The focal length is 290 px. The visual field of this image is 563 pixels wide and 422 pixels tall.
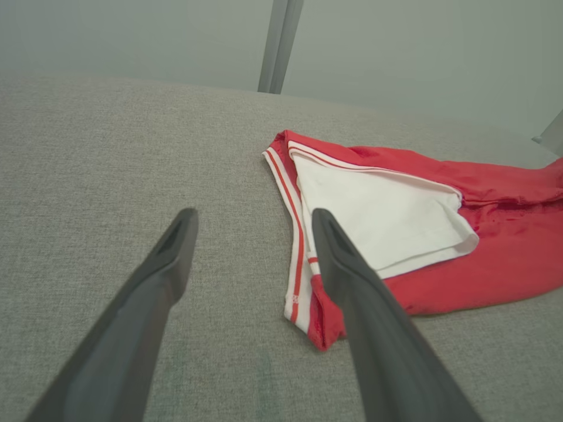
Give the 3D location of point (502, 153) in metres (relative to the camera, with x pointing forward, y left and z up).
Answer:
(0.459, -0.331, 0.087)

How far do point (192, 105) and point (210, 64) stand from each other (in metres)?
0.404

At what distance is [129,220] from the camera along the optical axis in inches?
7.62

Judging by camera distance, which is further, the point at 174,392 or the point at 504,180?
the point at 504,180

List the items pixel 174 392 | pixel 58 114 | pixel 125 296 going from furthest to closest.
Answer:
1. pixel 58 114
2. pixel 174 392
3. pixel 125 296

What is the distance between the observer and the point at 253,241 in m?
0.209

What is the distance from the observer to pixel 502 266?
9.83 inches

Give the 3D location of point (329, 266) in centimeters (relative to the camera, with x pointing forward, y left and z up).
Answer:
(8.9, -1.4, -1.7)

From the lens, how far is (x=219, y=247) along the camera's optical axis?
0.650ft

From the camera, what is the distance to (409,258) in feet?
0.732

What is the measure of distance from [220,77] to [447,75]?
639mm

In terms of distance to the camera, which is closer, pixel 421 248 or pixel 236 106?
pixel 421 248

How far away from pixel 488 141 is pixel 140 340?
0.579m

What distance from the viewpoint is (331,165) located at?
266 millimetres

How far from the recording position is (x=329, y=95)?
0.803m

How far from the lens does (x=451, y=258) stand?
23.5cm

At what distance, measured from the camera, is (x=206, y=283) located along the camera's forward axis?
0.589 feet

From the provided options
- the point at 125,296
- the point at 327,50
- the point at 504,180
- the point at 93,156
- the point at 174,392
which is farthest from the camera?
the point at 327,50

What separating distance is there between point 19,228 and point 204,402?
16.2cm

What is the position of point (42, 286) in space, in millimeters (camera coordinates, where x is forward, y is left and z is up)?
(149, 139, -45)

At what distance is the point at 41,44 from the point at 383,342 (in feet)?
2.711

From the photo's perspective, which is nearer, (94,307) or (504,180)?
(94,307)

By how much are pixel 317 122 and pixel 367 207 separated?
166 millimetres
